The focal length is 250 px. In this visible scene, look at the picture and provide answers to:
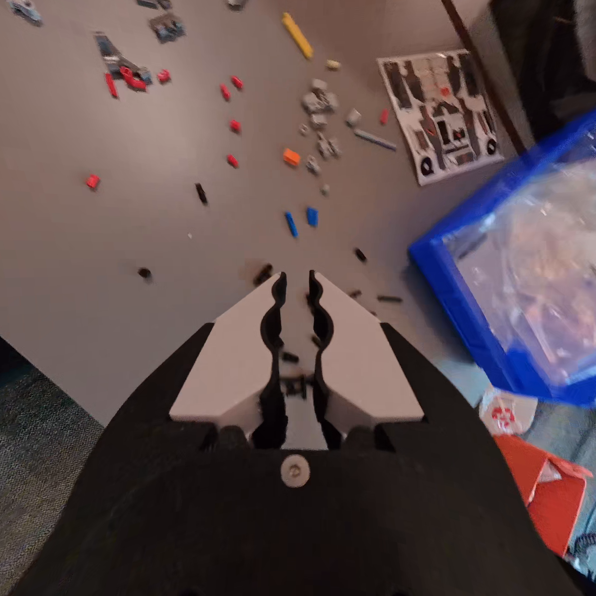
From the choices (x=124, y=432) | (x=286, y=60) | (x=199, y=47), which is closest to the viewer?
(x=124, y=432)

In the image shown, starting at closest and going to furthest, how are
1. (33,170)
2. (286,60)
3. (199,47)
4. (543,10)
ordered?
(33,170)
(199,47)
(286,60)
(543,10)

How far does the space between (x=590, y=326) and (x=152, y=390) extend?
1.179 feet

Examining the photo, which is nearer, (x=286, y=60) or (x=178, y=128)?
(x=178, y=128)

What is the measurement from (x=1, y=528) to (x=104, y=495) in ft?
4.078

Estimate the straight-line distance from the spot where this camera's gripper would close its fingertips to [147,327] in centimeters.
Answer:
14.1

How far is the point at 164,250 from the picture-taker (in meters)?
0.211

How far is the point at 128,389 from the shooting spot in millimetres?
200

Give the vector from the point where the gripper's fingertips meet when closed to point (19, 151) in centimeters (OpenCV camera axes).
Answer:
(-20.3, -9.2, 2.9)

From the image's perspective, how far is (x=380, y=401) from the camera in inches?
2.64

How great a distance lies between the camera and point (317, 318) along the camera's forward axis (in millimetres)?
108

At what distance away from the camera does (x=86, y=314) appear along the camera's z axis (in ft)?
0.632

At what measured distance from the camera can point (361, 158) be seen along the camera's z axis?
27.6 cm

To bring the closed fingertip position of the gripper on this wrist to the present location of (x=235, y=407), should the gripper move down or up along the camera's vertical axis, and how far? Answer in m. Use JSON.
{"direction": "down", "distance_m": 0.043}

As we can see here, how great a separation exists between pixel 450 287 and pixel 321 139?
0.202 m

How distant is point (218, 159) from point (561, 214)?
334 millimetres

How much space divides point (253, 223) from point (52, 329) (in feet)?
0.578

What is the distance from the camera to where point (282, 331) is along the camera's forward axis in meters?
0.243

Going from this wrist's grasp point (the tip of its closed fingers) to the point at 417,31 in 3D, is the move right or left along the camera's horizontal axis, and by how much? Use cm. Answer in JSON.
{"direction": "right", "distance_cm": 14.6}

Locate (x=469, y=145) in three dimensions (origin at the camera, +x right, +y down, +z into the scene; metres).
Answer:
(0.225, -0.201, 0.328)

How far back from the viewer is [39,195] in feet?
0.607

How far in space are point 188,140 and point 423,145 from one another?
26.2cm

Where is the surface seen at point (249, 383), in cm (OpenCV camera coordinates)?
(-1.4, 2.4, 7.1)

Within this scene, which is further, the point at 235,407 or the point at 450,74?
the point at 450,74

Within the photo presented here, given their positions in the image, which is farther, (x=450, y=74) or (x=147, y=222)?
(x=450, y=74)

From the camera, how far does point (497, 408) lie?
1.286m

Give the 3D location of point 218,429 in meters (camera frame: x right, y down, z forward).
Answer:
(-0.020, 0.033, 0.062)
